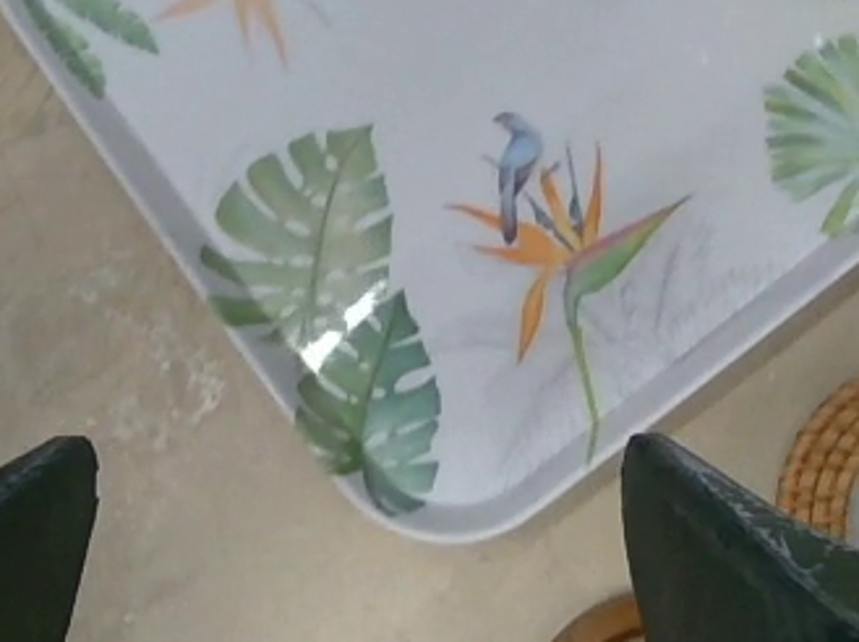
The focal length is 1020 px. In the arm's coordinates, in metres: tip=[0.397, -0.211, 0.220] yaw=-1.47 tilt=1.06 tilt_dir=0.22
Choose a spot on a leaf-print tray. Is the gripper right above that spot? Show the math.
Leaf-print tray: pixel (494, 150)
Going straight down, the gripper lands at: (508, 486)
Offset right in the image: about -0.002 m
Offset up in the image: about 0.113 m
Image right, in the arm's axes = (cos(yaw), sin(yaw)) = (cos(-1.47), sin(-1.47)) = (0.101, -0.995)
Image up, in the arm's axes = (-sin(yaw), cos(yaw)) = (0.995, 0.101)
Move = offset right * image right + offset up * image up = -0.002 * (0.101, -0.995) + 0.113 * (0.995, 0.101) = (0.112, 0.013) m
Target = tip + move = (0.397, -0.211) + (0.112, 0.013) = (0.509, -0.198) m
Length of the move = sqrt(0.112^2 + 0.013^2) = 0.113 m
Lined up (within 0.02 m)? 0.113 >= 0.02, so no
